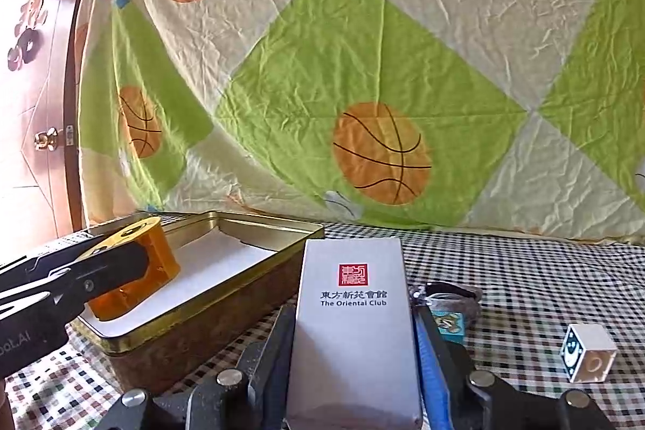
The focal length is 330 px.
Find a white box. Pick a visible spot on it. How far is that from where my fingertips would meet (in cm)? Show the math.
Where the fingertips would meet: at (355, 320), depth ≈ 12.9 cm
White box: at (353, 369), depth ≈ 9.5 cm
Ahead = object depth - fingertip depth = 9.5 - 12.9 = -3.4 cm
Right of the fingertips ≈ -0.1 cm
Down from the fingertips ≈ 0.7 cm
Distance = sqrt(ahead^2 + right^2 + down^2) = sqrt((-3.4)^2 + (-0.1)^2 + 0.7^2) = 3.5 cm
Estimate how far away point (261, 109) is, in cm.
52.0
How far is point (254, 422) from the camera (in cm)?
6.6
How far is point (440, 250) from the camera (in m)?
0.461
